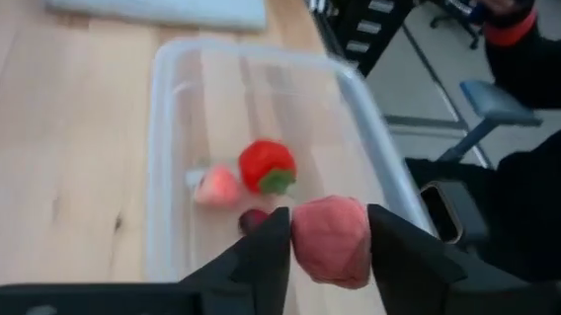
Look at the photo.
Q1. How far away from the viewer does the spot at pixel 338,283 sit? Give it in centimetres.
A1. It's roughly 9.2 centimetres from the lens.

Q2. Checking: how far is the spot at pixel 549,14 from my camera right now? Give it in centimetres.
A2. Looks like 253.0 centimetres.

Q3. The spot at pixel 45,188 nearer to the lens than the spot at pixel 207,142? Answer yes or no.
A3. Yes

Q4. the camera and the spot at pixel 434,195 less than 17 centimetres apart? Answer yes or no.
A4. No

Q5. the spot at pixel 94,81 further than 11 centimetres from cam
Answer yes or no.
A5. Yes

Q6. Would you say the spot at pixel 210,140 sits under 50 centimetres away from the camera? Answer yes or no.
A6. Yes

